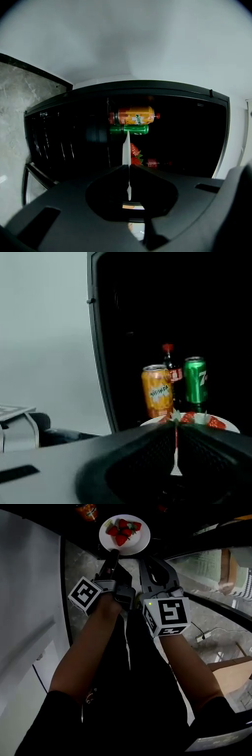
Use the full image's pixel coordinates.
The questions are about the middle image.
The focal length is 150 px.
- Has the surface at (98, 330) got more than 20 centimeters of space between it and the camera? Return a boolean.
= true
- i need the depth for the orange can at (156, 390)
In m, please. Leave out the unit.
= 0.312
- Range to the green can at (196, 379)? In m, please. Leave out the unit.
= 0.334
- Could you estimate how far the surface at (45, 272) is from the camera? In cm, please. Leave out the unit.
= 50.3
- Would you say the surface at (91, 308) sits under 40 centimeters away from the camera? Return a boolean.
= true
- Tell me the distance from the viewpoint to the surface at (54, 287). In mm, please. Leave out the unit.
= 535
